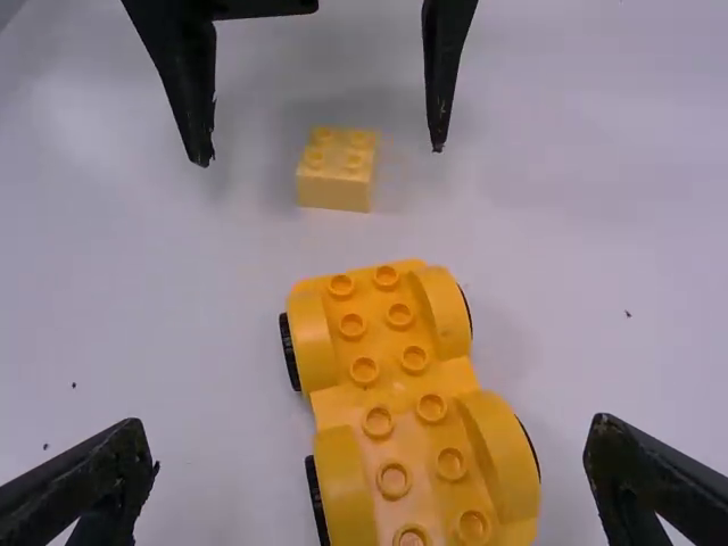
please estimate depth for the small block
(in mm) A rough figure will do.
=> 194mm from the camera.
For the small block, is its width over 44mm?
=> No.
